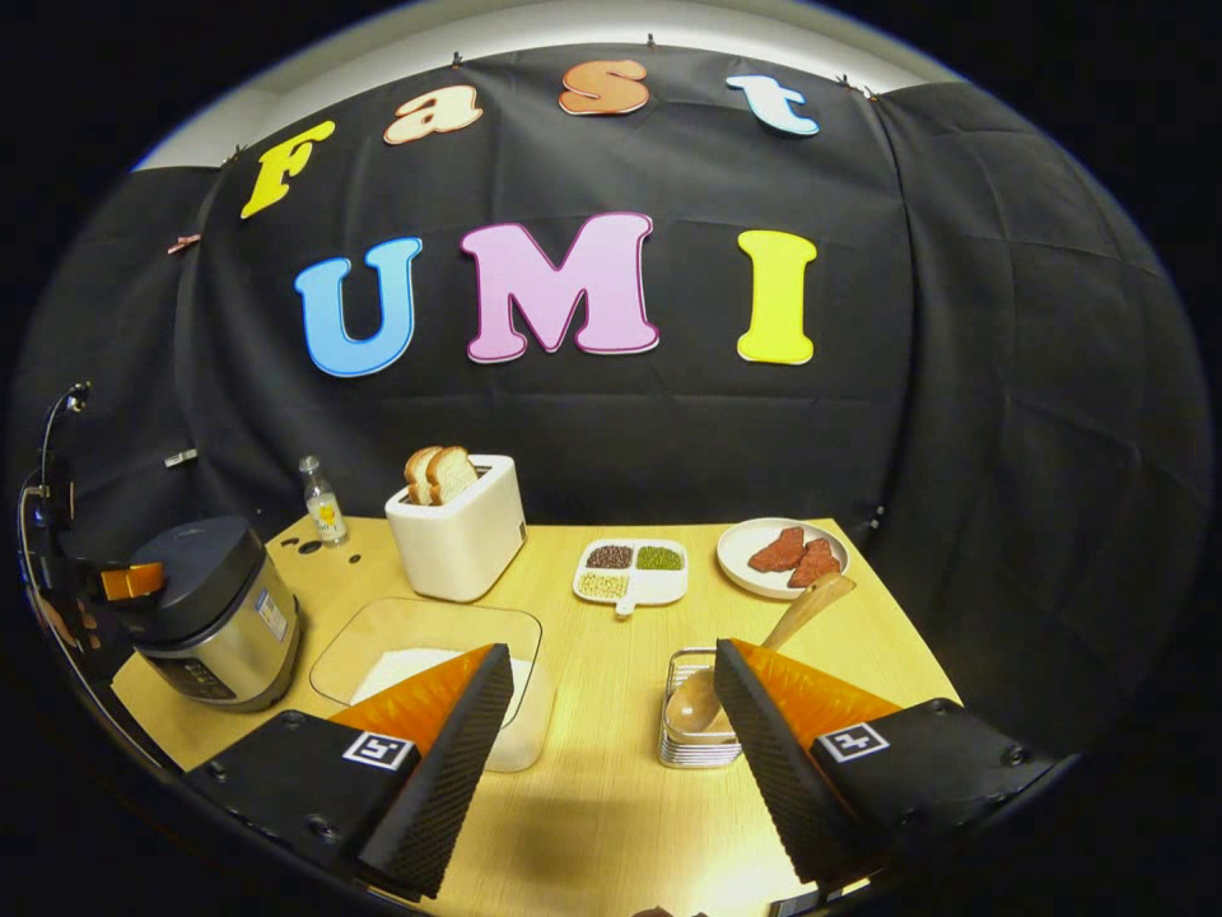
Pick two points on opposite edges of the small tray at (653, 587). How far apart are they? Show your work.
Real size ≈ 15.9 cm
Edge pixels: (574, 576), (688, 579)
Size in pixels = sqrt((688 - 574)^2 + (579 - 576)^2) = 114 px
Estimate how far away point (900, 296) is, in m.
0.652
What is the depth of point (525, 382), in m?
0.725
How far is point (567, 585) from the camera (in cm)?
55.5
